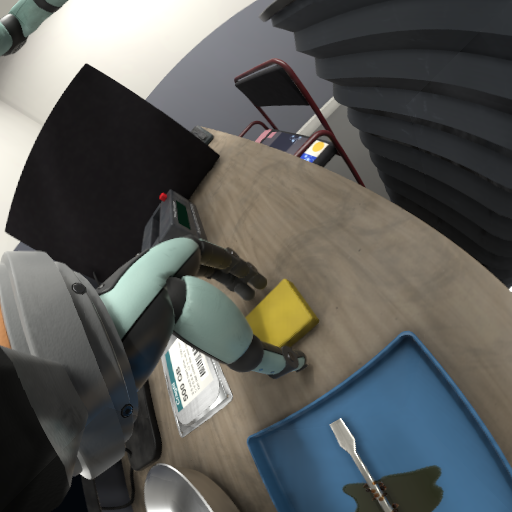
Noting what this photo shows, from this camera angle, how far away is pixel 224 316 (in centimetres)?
7.9

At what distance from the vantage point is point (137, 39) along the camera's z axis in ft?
2.559

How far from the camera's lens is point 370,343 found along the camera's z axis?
111 millimetres

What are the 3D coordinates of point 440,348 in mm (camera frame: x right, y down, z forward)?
(96, 48, 80)

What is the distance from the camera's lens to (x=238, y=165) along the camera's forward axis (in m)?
0.348

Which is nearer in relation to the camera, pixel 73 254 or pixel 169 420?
pixel 169 420

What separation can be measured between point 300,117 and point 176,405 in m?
1.865

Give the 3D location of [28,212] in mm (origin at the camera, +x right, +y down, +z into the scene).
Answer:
(-457, -87, 273)

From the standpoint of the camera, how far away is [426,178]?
0.195 meters

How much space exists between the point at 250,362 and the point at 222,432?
0.127 metres

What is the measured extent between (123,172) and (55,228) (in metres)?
0.189

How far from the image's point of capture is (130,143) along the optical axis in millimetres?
332

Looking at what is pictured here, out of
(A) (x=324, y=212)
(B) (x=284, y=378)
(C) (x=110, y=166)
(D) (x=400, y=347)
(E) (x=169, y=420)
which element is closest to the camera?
(D) (x=400, y=347)

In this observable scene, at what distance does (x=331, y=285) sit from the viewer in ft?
0.481

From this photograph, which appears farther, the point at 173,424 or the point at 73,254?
the point at 73,254

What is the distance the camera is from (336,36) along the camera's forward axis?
105 millimetres

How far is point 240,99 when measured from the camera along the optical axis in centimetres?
128.7

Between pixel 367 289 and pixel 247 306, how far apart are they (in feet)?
0.348

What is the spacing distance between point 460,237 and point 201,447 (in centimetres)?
38.7

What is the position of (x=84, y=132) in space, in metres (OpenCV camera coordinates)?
(-0.313, -0.225, 0.276)

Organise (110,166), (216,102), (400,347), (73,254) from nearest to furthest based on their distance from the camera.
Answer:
(400,347) < (110,166) < (73,254) < (216,102)

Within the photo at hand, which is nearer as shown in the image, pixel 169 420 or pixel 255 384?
pixel 255 384

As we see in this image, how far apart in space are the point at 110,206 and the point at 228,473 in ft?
1.489
